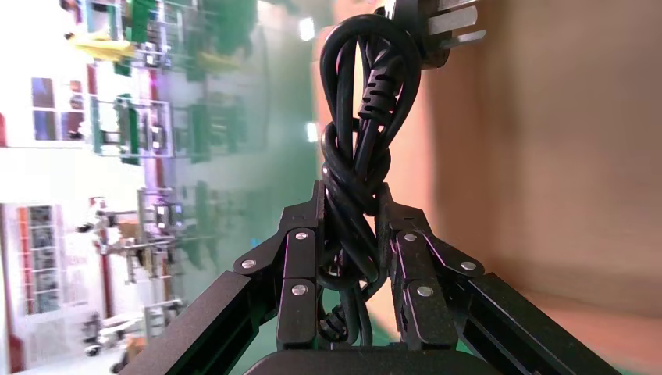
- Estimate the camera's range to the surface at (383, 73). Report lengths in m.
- About 0.140 m.
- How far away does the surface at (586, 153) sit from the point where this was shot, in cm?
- Its depth is about 19.4 cm.
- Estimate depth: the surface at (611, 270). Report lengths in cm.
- The camera is 19.0 cm from the surface at (611, 270).
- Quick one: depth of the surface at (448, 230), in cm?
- Estimated at 24.6 cm.
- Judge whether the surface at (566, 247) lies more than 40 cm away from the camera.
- No
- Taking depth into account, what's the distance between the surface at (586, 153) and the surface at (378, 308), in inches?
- 9.3 in
